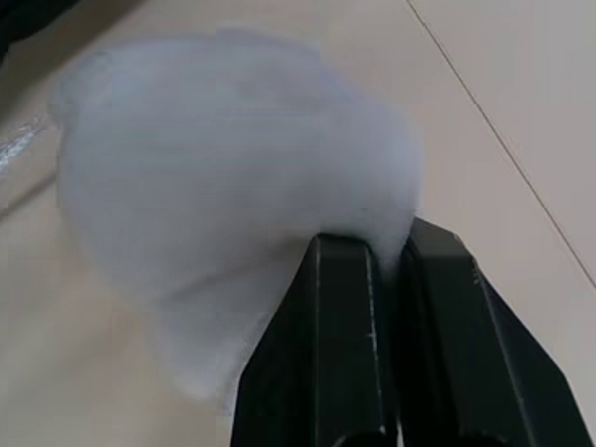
Euclidean point (559, 408)–the plush duck charm at (231, 190): 53 mm
Euclidean point (323, 176)–point (91, 125): 46 mm
Euclidean point (156, 267)–point (272, 156): 31 mm
Euclidean point (494, 179)–point (250, 293): 121 mm
farther from lens, the plush duck charm at (231, 190) or point (494, 179): point (494, 179)
point (250, 293) camera range: 98 mm
point (272, 156) depth from viewpoint: 90 mm
